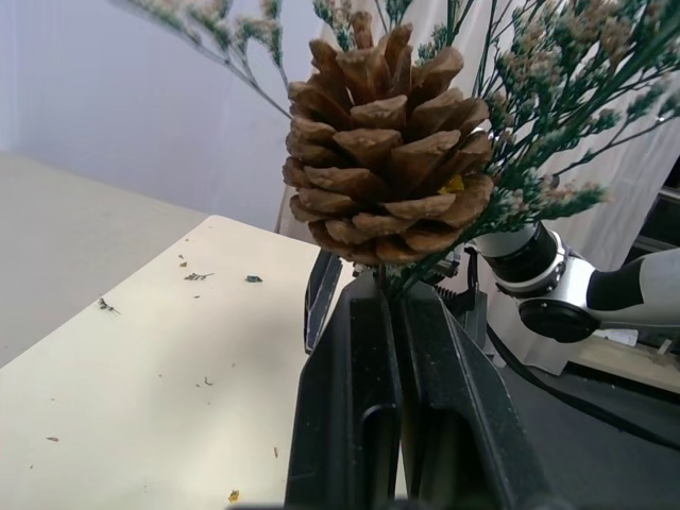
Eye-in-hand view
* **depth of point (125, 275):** 498 mm
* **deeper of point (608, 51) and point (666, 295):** point (666, 295)
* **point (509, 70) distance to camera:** 77 mm
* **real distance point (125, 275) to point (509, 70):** 513 mm
